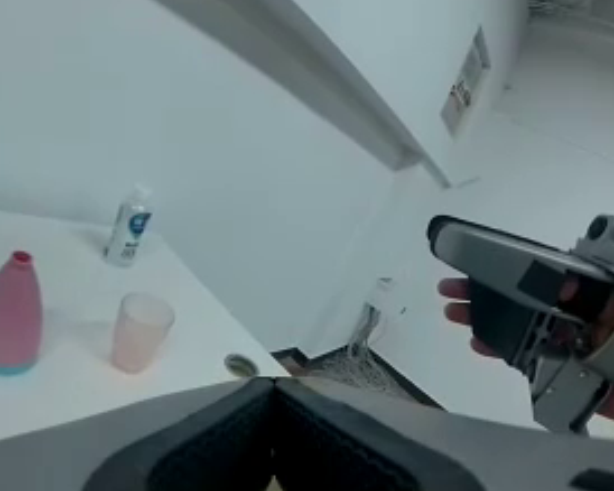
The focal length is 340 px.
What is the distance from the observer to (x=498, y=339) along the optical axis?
0.830 feet

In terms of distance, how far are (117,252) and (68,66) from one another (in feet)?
1.40

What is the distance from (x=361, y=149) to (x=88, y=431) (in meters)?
1.61

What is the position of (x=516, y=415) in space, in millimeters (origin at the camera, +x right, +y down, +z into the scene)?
(1492, 1218, 2118)

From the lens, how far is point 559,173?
81.60 inches

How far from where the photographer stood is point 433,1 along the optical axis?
1.13m

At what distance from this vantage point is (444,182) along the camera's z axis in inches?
91.09

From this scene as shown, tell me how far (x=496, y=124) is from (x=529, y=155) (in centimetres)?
33.9

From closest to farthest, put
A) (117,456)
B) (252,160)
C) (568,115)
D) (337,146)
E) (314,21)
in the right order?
(117,456), (314,21), (252,160), (337,146), (568,115)

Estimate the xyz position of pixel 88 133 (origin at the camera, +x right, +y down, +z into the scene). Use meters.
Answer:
(-0.513, -0.260, 0.671)

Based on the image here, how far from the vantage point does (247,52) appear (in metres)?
0.87

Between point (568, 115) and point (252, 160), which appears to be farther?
point (568, 115)

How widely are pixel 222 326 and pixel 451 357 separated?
7.217 ft

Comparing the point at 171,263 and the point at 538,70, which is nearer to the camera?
the point at 171,263

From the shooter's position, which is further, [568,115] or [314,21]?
[568,115]

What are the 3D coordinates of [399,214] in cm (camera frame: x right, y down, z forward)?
(57.3, -18.8, 205.1)

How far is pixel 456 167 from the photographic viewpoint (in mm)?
2219

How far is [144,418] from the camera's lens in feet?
0.26

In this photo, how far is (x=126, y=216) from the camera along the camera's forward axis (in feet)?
2.07

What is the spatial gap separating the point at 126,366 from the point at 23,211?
0.52 m

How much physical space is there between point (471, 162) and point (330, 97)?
1599mm

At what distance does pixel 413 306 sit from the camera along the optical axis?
2518 mm

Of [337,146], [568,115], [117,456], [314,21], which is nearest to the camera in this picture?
[117,456]
